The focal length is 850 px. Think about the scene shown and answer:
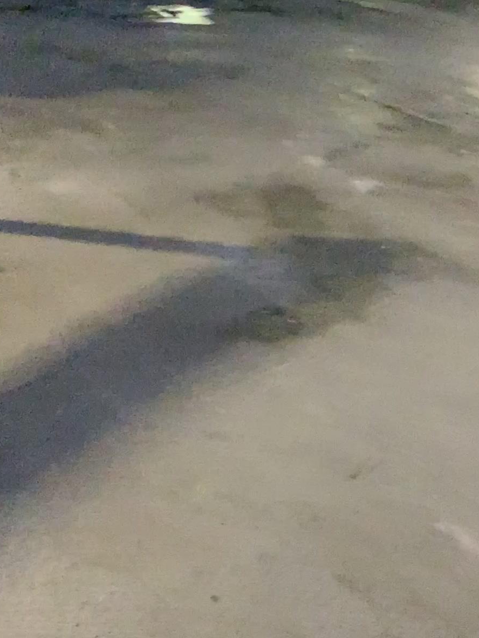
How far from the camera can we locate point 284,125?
4471mm

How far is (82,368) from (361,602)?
43.3 inches

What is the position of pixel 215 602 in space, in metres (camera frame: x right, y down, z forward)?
(-0.05, 0.58, 1.71)

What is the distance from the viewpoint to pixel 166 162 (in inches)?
154

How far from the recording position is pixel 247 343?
2.58 metres

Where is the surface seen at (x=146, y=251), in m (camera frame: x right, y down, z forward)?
(-0.33, -0.24, 3.11)

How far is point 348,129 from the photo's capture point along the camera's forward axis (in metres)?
4.47

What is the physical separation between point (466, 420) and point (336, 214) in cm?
144

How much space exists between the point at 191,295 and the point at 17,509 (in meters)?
1.09

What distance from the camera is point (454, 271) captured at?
10.2 feet

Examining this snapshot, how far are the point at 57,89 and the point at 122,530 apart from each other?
3.52 metres

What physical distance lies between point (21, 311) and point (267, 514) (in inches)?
46.2

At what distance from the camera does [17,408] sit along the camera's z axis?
227 cm

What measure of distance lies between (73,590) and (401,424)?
0.97 metres

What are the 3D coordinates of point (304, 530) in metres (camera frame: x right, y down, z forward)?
(0.15, 0.47, 1.89)

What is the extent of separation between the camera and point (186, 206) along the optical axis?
3486 mm

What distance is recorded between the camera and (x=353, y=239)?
10.9 ft

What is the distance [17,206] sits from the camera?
11.2ft
